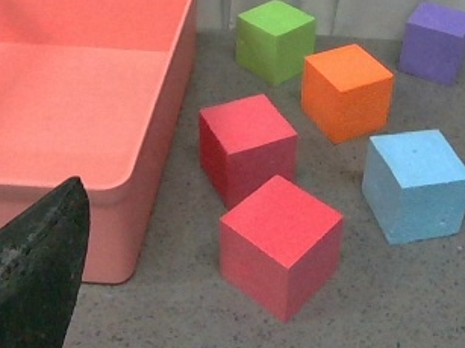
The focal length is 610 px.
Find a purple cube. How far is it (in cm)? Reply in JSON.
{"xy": [438, 29], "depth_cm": 62.9}
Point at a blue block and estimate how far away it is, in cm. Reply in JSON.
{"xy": [418, 183], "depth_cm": 43.3}
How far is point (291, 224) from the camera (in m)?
0.394
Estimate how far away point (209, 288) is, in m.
0.420
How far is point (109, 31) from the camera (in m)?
0.669
